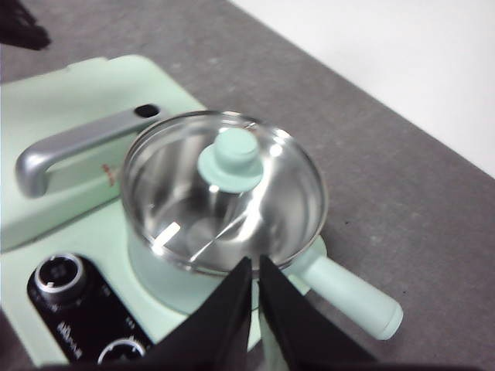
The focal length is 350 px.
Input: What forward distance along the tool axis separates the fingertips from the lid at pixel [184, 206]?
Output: Still 7.9 in.
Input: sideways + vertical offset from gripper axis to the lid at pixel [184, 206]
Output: Move 2.6 in to the left and 2.7 in down.
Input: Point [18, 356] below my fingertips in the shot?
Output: Yes.
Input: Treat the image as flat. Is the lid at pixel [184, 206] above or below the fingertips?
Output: In the image, the lid at pixel [184, 206] is above the fingertips.
